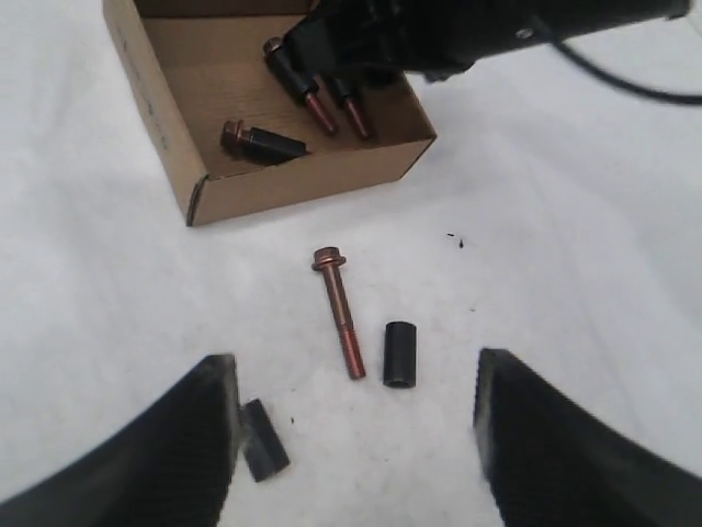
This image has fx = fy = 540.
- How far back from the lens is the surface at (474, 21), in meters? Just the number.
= 0.242
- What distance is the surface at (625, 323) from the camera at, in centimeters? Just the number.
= 37.6
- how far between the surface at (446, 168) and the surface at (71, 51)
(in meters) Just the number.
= 0.241
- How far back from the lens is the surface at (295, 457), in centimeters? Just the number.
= 25.8
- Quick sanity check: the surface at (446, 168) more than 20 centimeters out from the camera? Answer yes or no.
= yes
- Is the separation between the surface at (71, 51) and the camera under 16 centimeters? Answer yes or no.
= no
